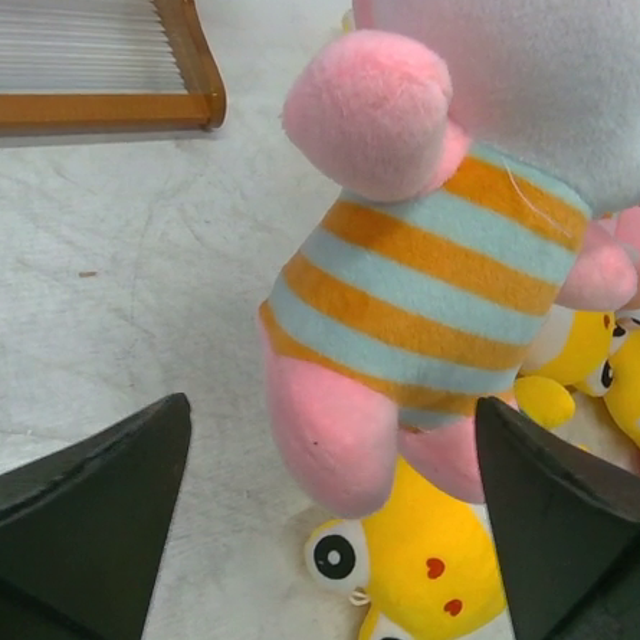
Q: Which way must the camera pan, right or left, for the heart located at (435, 565) to leave the frame without ever passing the middle?
Options: left | right
A: left
Q: Is the pixel column number of the heart located at (435, 565) lower than that of the image's centre column?
Options: yes | no
A: no
Q: Suppose someone insists the pink toy located at (492, 120) is not closer to the camera than the heart located at (435, 565). Are they right or wrong?
Options: wrong | right
A: wrong
Q: If something moved straight from the lens to each object at the same pace, which trip, to the heart located at (435, 565) or the pink toy located at (492, 120), would be quicker?
Options: the pink toy | the heart
A: the pink toy
